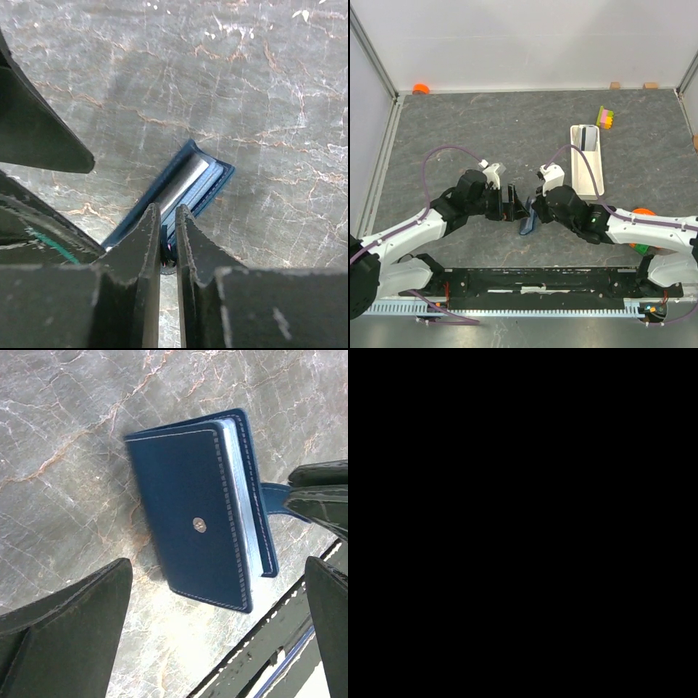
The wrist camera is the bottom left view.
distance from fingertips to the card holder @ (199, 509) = 36 mm
